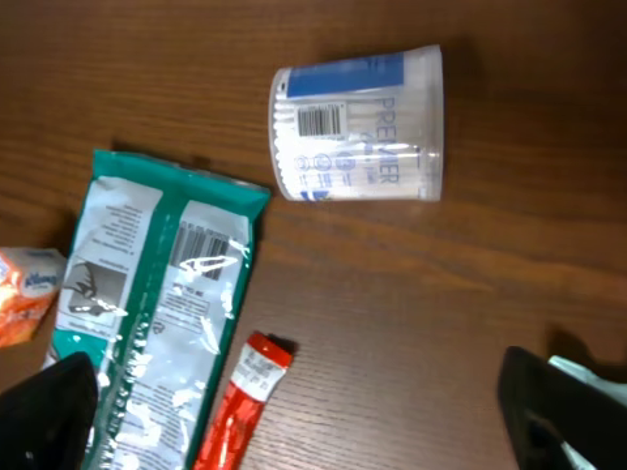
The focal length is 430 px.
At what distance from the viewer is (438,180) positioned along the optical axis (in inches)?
8.22

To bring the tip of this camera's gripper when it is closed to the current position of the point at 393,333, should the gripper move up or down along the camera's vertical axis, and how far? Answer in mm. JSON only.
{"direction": "down", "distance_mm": 26}

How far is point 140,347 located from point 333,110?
20.1 cm

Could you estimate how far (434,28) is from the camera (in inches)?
10.68

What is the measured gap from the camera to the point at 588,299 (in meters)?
0.243

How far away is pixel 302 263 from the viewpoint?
0.278 metres

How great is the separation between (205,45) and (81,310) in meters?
0.208

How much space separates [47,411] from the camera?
0.075 metres

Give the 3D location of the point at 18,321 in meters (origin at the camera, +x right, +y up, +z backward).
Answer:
(-0.211, -0.062, -0.290)

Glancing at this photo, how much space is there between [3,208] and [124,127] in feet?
0.423

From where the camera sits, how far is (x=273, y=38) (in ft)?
0.964

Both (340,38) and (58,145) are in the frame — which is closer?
(340,38)

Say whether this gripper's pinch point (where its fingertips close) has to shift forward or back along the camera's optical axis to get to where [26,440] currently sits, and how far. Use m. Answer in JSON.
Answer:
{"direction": "back", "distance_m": 0.025}

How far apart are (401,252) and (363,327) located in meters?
0.052

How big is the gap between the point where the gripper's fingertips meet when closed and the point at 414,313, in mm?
180

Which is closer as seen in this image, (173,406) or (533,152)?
(533,152)

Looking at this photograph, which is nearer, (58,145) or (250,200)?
(250,200)

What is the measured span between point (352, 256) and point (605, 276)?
141mm

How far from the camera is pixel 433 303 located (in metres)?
0.260

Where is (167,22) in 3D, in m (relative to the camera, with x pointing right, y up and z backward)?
(-0.111, 0.161, -0.313)

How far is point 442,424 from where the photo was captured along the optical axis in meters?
0.254

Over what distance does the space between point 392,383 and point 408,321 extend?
0.127 feet

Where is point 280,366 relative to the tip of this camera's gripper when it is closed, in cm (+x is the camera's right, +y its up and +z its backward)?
(-1.6, -4.8, -17.1)

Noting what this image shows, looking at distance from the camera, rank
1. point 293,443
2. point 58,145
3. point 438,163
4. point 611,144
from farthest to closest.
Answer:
point 58,145
point 293,443
point 611,144
point 438,163

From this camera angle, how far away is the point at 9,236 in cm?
33.1

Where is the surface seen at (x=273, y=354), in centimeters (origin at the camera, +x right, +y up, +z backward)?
(-2.5, -7.6, -26.8)

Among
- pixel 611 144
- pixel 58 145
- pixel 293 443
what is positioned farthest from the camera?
pixel 58 145
